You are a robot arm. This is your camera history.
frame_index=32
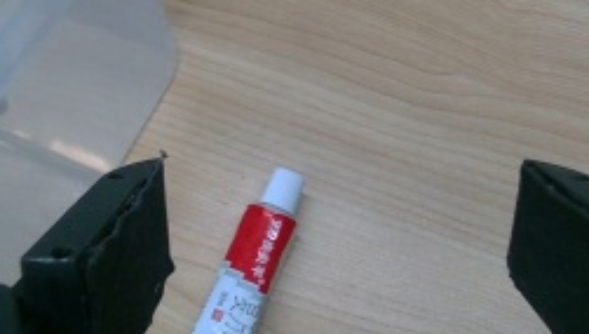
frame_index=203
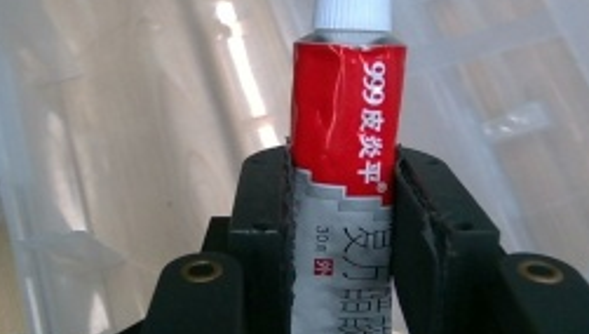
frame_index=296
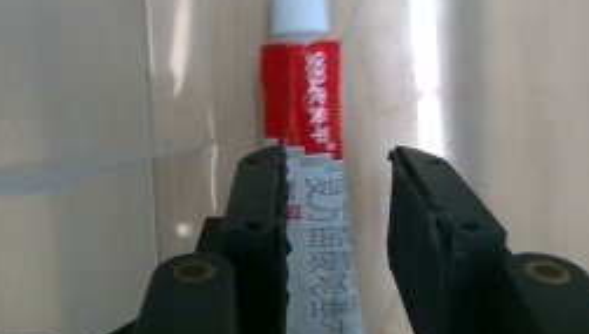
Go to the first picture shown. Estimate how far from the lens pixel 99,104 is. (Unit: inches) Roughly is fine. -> Maybe 9 in.
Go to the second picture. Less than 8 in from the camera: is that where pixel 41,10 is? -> No
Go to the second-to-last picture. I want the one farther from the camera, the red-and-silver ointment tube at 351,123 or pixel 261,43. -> Farther: pixel 261,43
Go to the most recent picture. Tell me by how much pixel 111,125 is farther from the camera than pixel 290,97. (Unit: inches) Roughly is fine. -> 2 in.
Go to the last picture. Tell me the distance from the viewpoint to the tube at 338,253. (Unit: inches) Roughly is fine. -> Roughly 4 in.
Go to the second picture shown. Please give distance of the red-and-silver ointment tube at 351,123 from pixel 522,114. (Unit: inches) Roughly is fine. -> It comes to 11 in.
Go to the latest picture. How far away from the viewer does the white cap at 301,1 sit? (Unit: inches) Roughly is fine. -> Roughly 4 in.
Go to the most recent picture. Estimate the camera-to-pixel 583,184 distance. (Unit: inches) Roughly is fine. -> I'd estimate 6 in.
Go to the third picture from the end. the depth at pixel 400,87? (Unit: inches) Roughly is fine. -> That's 9 in.
